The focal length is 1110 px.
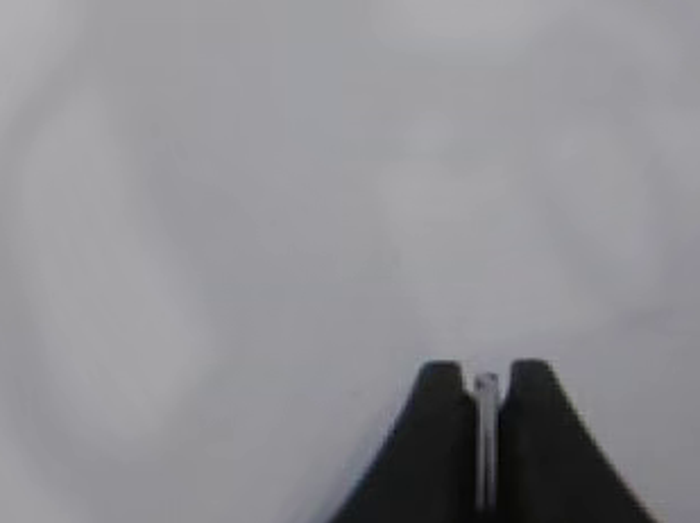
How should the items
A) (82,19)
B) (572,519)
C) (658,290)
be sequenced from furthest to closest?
(82,19) → (658,290) → (572,519)

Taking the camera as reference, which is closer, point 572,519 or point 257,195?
point 572,519

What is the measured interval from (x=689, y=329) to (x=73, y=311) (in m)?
0.154

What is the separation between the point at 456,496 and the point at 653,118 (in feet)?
0.494

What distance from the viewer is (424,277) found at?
24.1 cm

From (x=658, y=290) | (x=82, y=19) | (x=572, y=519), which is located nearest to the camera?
(x=572, y=519)

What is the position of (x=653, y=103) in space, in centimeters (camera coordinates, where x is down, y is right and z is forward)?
(-3.3, 6.2, 22.3)

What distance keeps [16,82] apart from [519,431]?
24.4 centimetres

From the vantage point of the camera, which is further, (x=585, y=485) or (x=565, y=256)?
(x=565, y=256)

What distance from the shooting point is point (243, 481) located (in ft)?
0.833

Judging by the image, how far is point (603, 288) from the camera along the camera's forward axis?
22.1cm

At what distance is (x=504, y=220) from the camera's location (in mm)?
234

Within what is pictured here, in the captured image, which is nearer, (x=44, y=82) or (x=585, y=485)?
(x=585, y=485)

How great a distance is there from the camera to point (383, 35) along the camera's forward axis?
0.258 meters

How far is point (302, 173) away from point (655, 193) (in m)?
0.085

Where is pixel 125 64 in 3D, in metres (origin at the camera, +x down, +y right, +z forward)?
(-0.051, -0.057, 0.294)

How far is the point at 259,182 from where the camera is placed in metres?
0.267

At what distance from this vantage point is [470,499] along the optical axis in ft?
0.314

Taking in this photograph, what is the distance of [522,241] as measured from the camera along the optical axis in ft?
0.759

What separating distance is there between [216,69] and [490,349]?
0.103 meters

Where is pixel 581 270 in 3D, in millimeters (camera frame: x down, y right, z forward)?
(2, 47, 224)

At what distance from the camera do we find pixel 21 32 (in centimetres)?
31.4

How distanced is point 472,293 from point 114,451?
96 millimetres
